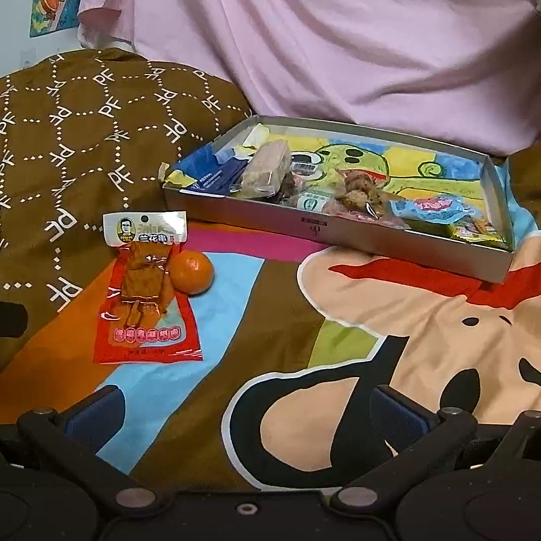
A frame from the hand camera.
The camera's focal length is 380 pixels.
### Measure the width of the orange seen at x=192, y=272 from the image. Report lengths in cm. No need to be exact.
4

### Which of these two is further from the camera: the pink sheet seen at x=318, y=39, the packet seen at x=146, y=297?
pink sheet

